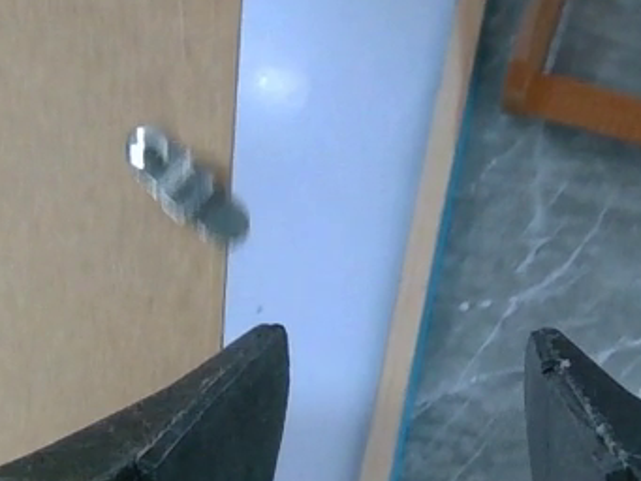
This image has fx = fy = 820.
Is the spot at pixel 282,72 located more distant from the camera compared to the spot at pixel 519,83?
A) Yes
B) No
A) Yes
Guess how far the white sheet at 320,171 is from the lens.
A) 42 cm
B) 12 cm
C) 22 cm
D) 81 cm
A) 42 cm
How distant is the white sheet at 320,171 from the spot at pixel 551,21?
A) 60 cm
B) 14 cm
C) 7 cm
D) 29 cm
B) 14 cm
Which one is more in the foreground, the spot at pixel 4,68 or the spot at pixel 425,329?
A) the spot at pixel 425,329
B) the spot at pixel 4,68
B) the spot at pixel 4,68
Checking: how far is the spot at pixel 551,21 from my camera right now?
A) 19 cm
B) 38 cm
B) 38 cm
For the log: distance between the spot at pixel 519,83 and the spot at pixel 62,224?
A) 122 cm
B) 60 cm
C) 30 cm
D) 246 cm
C) 30 cm
